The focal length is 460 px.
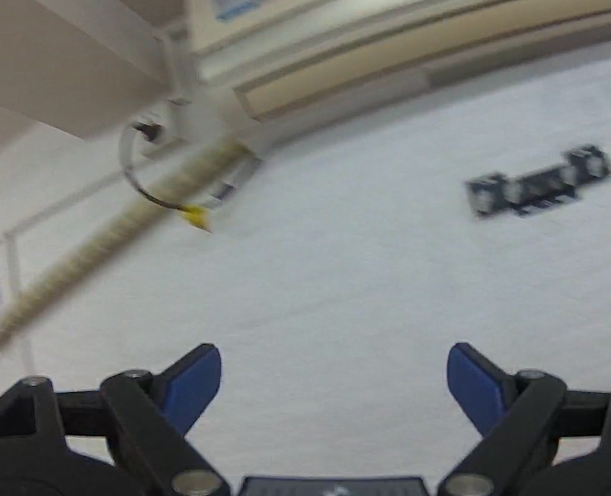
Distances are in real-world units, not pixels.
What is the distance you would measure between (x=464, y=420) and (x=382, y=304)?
22.9cm

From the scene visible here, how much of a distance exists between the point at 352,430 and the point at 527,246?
1.325ft

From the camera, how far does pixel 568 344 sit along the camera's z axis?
24.23 inches

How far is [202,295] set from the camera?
79.7 cm

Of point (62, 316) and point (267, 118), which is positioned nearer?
point (267, 118)

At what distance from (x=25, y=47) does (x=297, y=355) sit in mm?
659

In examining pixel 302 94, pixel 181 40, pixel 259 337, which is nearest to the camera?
pixel 302 94

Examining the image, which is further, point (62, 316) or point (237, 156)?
point (62, 316)

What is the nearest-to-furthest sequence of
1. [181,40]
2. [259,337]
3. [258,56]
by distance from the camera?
[258,56], [259,337], [181,40]

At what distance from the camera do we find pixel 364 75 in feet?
2.113

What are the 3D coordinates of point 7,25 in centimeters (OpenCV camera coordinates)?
(-43.2, -31.3, 50.0)

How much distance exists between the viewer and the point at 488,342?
2.147 feet

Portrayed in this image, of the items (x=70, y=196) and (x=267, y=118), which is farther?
(x=70, y=196)

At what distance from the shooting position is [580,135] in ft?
2.065

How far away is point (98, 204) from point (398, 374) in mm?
656

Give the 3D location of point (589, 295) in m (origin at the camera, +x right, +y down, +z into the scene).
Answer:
(0.435, 0.076, 0.610)

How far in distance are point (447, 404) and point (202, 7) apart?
72.7cm

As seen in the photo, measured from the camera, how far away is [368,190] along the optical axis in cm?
72.7

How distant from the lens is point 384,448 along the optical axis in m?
0.689

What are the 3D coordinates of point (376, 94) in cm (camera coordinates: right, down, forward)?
(11.2, -24.7, 70.7)

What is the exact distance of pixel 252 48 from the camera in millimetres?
610

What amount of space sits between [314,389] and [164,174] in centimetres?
46.4

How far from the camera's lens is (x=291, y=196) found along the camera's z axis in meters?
0.763
